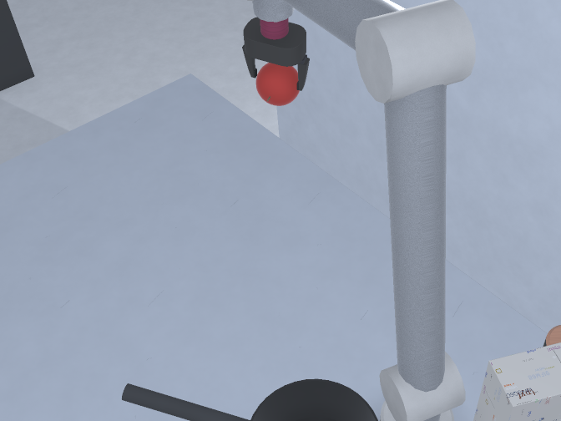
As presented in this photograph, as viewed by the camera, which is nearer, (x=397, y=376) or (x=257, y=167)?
(x=397, y=376)

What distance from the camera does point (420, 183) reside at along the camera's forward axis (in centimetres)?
68.4

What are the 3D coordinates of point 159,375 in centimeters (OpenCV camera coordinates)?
(-18.3, 24.8, 106.4)

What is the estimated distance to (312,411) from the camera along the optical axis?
38.65 inches

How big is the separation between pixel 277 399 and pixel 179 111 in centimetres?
78.9

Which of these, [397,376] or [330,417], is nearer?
[397,376]

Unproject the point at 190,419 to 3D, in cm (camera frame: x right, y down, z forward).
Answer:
(-11.4, 26.6, 89.9)

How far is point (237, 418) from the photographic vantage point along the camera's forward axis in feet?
2.948

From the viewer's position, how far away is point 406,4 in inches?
51.84

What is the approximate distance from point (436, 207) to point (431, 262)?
7.0 cm

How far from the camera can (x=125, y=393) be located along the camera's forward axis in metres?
0.905

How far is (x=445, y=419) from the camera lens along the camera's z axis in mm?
942

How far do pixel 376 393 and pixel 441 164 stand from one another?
1.497 feet

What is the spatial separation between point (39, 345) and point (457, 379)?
0.649 meters

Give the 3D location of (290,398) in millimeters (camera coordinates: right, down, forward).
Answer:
(13, 253, 947)

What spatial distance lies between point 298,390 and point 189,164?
1.984ft

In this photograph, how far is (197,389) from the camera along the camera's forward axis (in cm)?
104.2

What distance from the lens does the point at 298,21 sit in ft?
5.329

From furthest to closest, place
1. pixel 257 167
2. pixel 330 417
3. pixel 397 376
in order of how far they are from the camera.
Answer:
pixel 257 167 > pixel 330 417 > pixel 397 376

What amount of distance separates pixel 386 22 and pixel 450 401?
0.495 meters

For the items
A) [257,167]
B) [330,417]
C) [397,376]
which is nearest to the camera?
[397,376]

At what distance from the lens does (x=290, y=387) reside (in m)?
0.930
